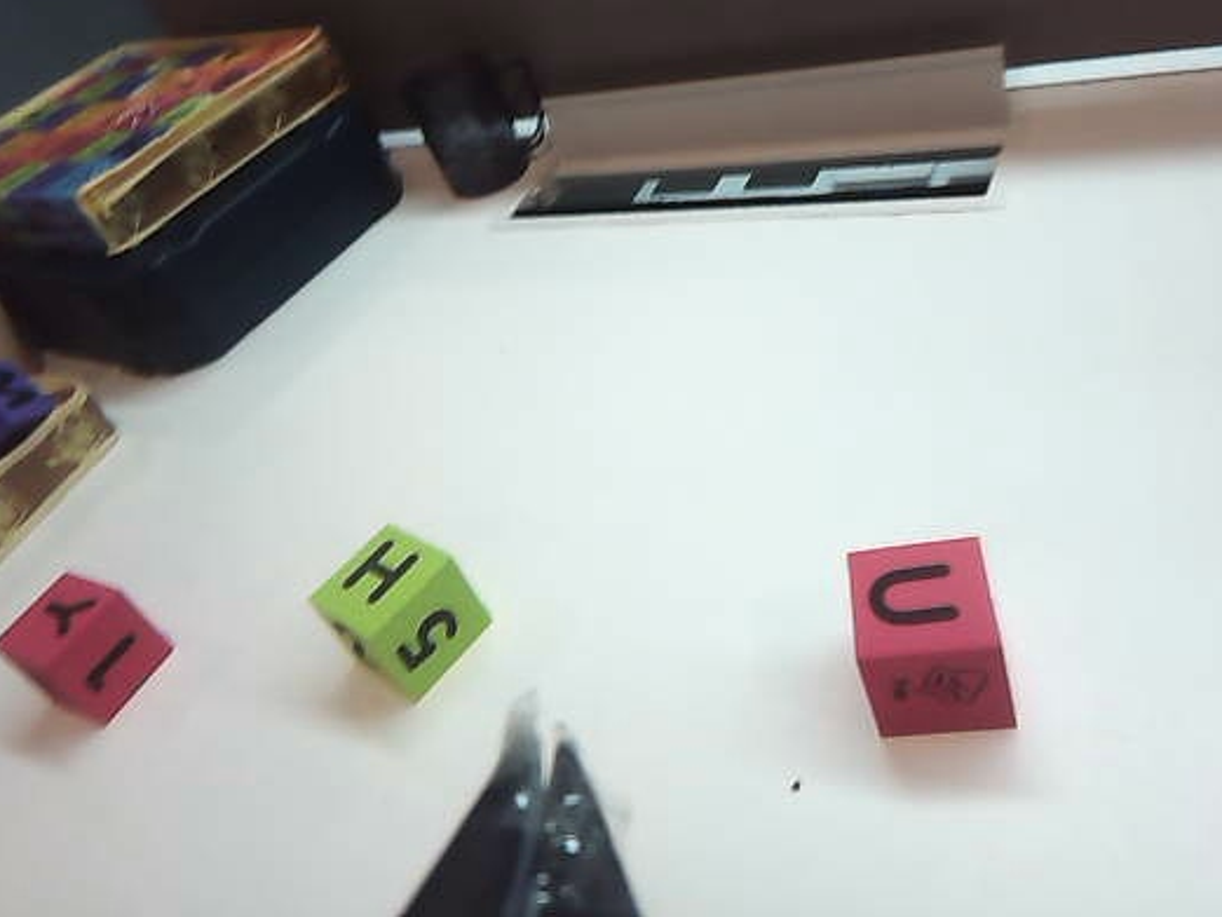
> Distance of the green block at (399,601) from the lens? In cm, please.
47.5
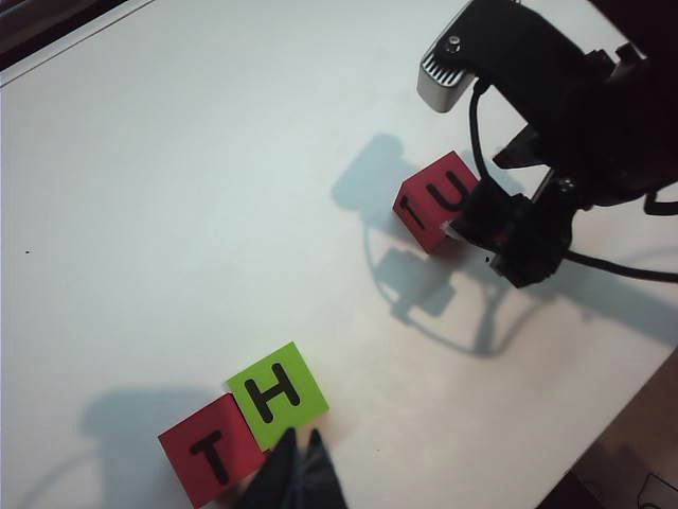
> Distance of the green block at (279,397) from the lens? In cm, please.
31.8
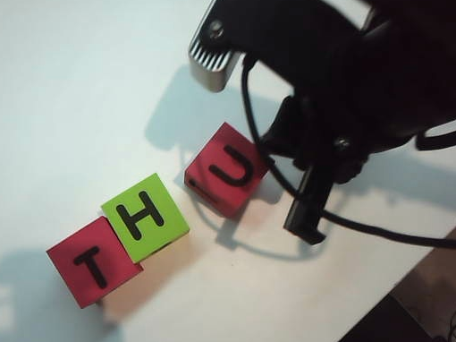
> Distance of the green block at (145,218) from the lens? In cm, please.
31.1
